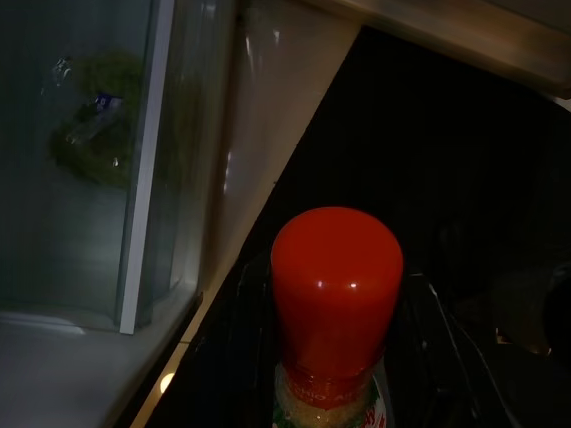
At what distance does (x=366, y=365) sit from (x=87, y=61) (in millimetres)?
469

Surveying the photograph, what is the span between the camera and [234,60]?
0.598 meters

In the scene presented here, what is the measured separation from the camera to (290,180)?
2.002ft

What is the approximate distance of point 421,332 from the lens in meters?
0.072

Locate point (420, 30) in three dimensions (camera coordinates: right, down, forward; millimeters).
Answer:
(199, -271, 581)

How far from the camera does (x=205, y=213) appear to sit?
21.69 inches

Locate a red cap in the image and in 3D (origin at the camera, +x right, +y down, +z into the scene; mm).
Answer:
(334,276), at (9, 11, 69)

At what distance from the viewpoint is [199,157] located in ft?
1.707

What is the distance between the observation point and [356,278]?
69 mm

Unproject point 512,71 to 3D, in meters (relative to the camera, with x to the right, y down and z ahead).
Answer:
(0.358, -0.224, 0.613)

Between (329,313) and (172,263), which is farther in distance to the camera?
(172,263)

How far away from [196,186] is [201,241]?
7.7 centimetres

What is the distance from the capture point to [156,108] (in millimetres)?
300

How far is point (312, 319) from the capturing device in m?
0.072

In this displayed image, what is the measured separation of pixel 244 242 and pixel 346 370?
526mm

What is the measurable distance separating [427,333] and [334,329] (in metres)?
0.017

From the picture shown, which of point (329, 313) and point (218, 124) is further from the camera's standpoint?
point (218, 124)

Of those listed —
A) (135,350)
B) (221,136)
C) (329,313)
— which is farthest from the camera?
(221,136)
